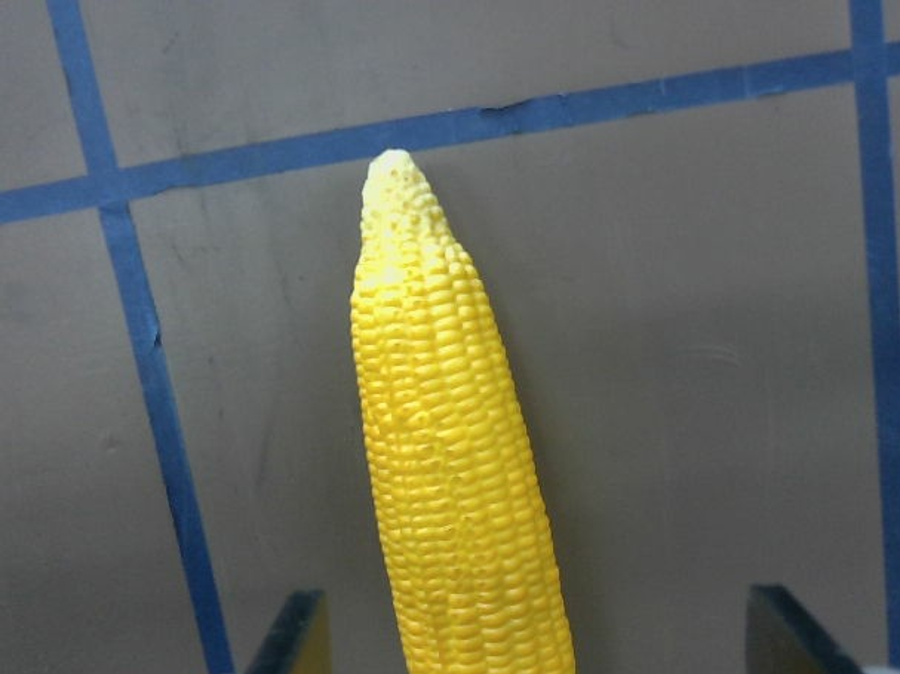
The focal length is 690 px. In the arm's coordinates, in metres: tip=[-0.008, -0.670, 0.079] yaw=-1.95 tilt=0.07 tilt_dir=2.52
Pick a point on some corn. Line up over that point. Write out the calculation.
Corn: at (455, 495)
Spot straight below the gripper: (524, 543)
Offset right in the image ≈ -0.018 m
Offset up in the image ≈ 0.016 m
Image right, in the arm's axes = (cos(yaw), sin(yaw)) = (cos(-1.95), sin(-1.95)) = (-0.370, -0.929)
Image up, in the arm's axes = (-sin(yaw), cos(yaw)) = (0.929, -0.370)
Move = offset right * image right + offset up * image up = -0.018 * (-0.370, -0.929) + 0.016 * (0.929, -0.370) = (0.022, 0.011) m
New position = tip + move = (-0.008, -0.670) + (0.022, 0.011) = (0.014, -0.659) m
Distance to move = sqrt(0.022^2 + 0.011^2) = 0.025 m
Already lined up (within 0.02 m)? 0.025 >= 0.02, so no
